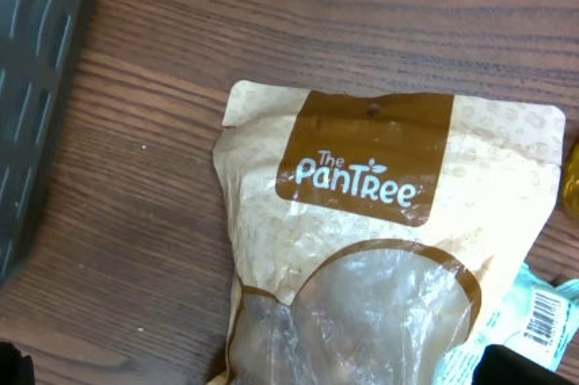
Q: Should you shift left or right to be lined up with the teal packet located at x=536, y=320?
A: Right
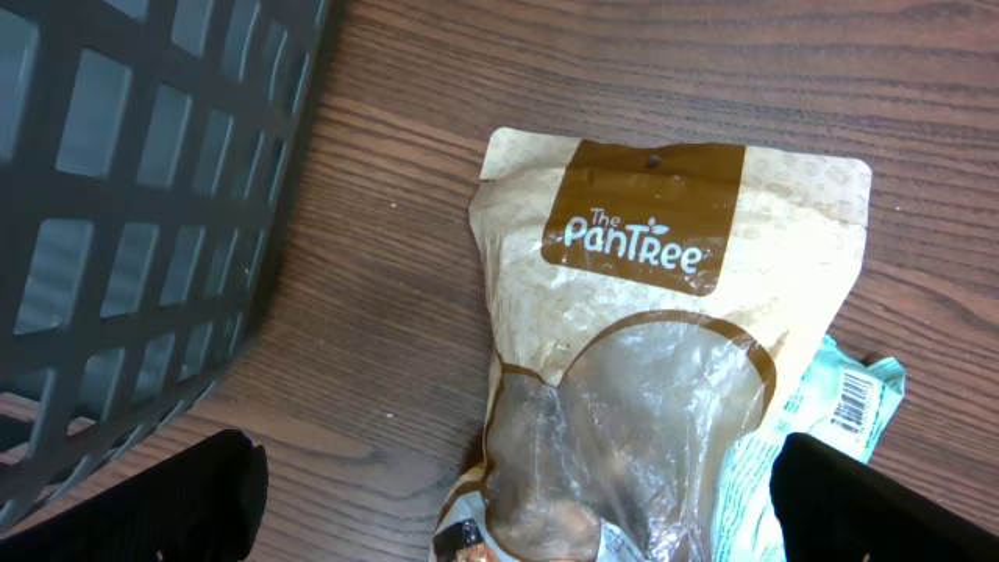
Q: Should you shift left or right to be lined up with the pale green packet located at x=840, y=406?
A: Right
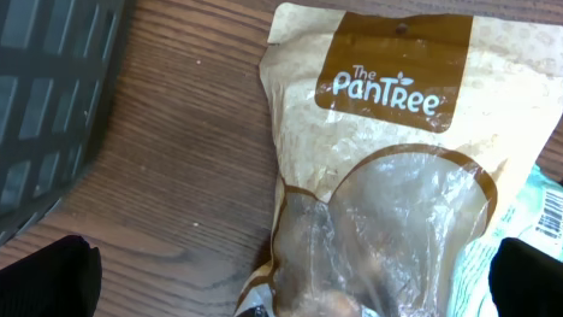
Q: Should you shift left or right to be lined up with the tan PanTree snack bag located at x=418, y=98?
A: Right
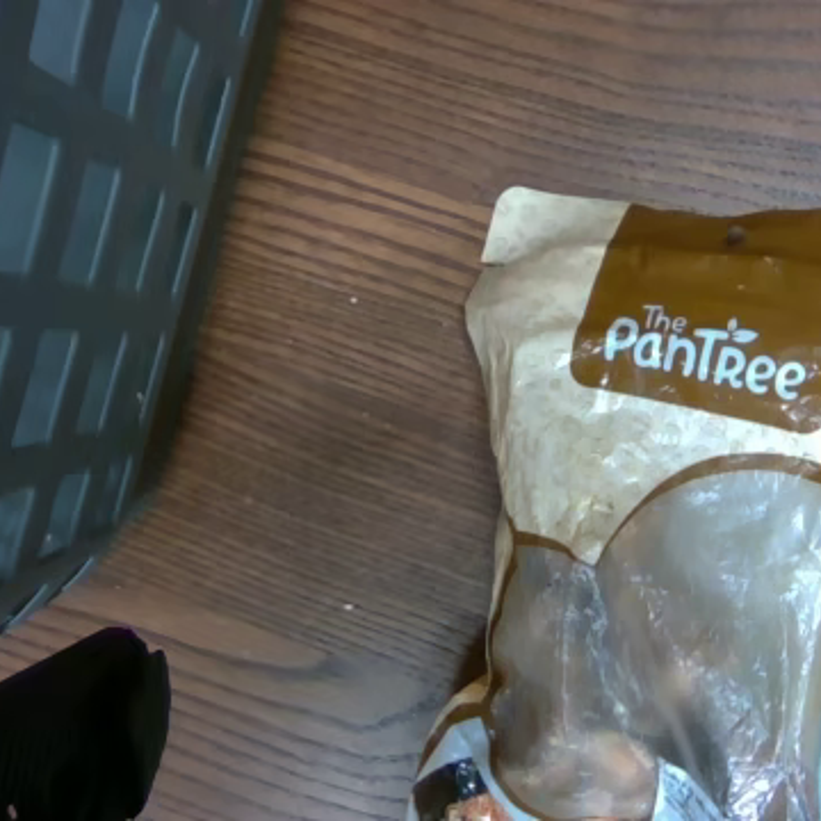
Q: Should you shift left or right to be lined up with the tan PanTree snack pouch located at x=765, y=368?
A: Right
